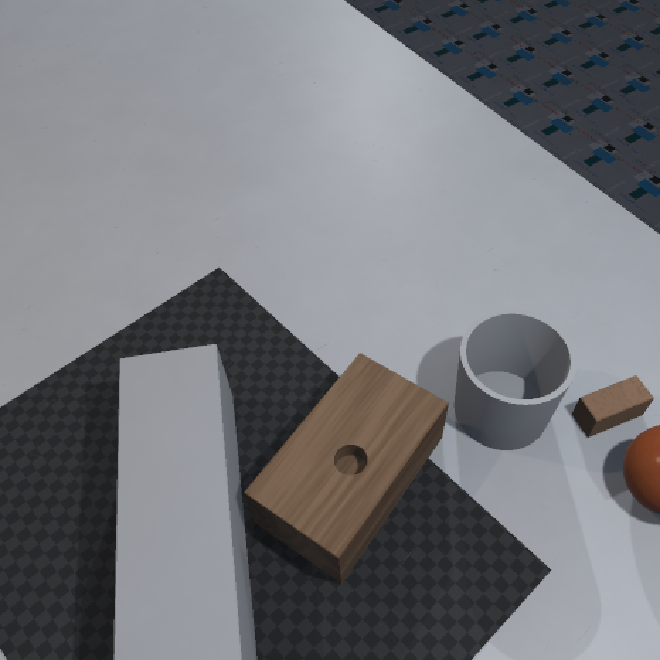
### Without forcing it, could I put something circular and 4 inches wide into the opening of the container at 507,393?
No.

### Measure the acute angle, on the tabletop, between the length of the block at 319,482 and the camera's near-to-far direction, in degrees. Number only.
39

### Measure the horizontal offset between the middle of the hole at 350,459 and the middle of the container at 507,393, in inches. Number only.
5

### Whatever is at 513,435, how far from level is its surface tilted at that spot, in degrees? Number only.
87

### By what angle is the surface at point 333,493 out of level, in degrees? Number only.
0

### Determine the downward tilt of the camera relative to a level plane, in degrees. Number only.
54

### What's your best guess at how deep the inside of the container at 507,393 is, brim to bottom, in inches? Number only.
3

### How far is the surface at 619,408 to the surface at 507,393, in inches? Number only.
3

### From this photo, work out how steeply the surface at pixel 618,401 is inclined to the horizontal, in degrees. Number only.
1

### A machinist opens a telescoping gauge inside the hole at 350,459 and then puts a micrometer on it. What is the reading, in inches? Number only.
1

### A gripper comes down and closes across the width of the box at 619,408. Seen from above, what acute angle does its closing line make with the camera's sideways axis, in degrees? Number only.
72

